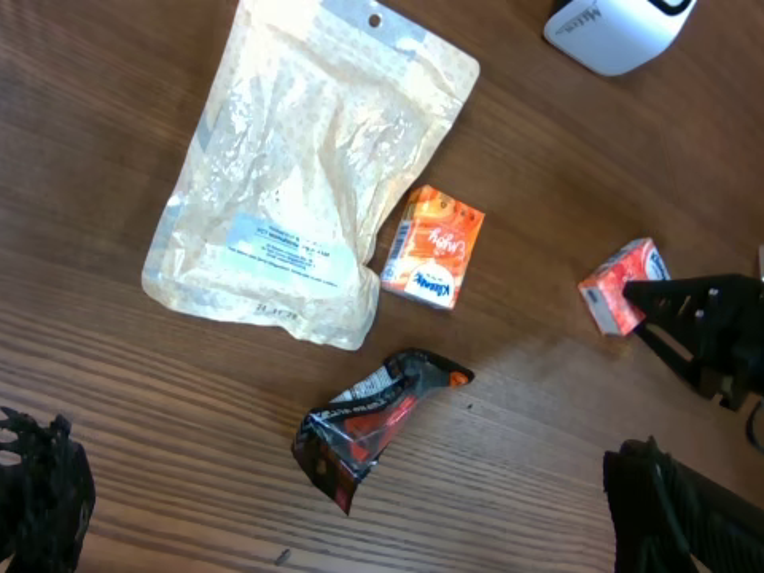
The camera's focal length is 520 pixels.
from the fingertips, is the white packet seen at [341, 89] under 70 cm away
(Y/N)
Y.

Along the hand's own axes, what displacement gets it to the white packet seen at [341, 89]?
0.9 cm to the left / 4.1 cm up / 27.5 cm forward.

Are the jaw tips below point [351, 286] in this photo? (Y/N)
Y.

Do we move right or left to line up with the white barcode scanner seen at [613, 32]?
Right.

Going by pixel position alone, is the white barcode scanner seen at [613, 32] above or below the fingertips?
Above.

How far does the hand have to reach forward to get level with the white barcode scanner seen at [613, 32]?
36.3 cm.

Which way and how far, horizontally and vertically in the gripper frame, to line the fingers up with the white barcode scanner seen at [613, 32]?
19.5 cm to the right / 7.5 cm up.

